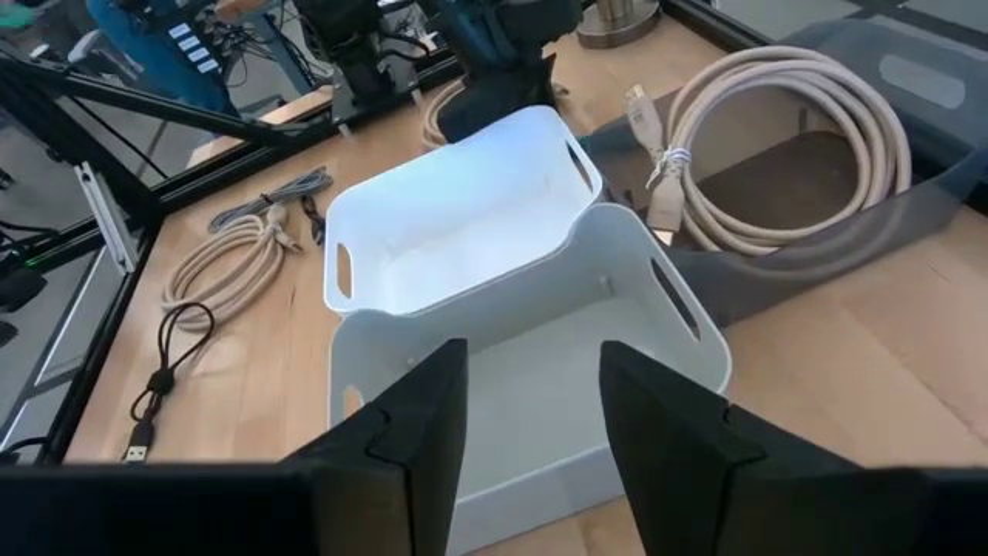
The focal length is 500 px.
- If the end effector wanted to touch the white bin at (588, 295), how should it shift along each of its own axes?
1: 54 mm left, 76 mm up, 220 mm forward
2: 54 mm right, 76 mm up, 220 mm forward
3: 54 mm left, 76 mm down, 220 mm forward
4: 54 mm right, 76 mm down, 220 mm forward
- 4
